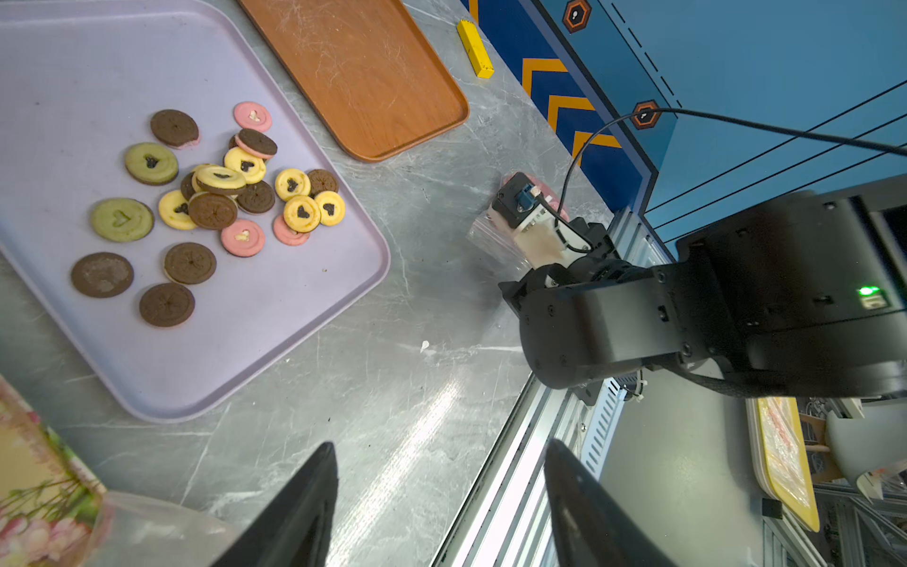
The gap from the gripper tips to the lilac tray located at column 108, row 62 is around 383 millimetres.
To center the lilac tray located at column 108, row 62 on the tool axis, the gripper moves 272 millimetres to the left and 119 millimetres up.
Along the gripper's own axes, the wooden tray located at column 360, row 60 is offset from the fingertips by 102 millimetres to the left, 136 millimetres up and 401 millimetres forward.
